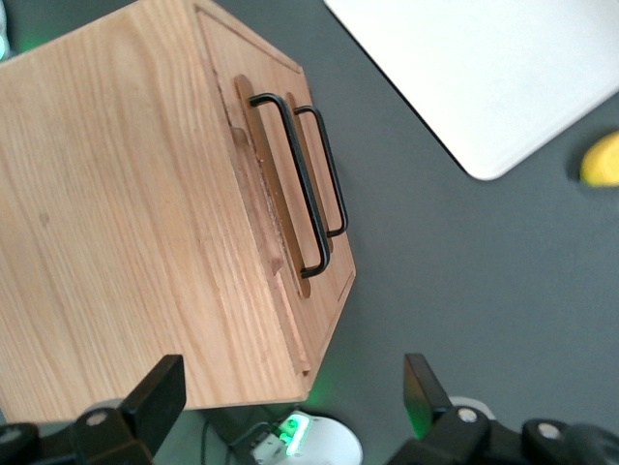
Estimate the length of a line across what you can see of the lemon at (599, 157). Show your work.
Actual size: about 6.4 cm
Endpoints: (599, 139), (599, 186)
Apparent size = 186 - 139 = 47 px
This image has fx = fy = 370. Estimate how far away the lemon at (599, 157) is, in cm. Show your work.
Distance = focal length * actual size / apparent size = 370 * 6.4 / 47 = 50.4 cm
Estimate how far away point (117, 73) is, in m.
0.287
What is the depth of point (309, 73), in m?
0.574
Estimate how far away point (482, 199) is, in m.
0.554
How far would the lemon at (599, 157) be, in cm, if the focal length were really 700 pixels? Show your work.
Distance = focal length * actual size / apparent size = 700 * 6.4 / 47 = 95.3 cm
